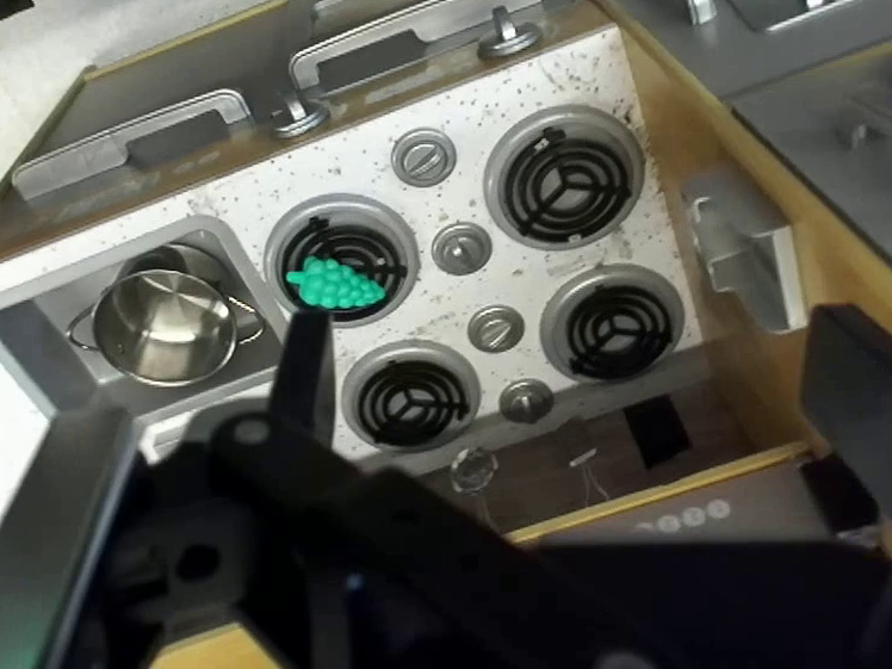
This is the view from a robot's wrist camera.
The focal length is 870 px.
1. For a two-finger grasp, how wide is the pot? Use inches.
5.0
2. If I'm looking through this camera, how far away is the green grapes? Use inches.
28.1
